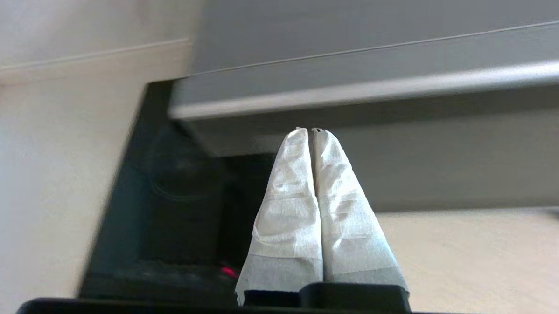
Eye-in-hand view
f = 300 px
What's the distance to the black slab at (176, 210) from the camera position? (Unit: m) Approximately 0.46 metres.
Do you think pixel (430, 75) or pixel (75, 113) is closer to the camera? Pixel (430, 75).
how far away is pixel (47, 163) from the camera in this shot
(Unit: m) Approximately 0.59 metres.
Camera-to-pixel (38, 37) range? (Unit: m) Approximately 0.62 metres.
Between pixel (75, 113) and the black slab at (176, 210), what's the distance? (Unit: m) Approximately 0.36 metres.
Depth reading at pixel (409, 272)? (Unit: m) Approximately 0.37 metres.
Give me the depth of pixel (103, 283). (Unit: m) Approximately 0.44 metres.
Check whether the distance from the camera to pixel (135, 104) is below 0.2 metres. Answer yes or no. No.
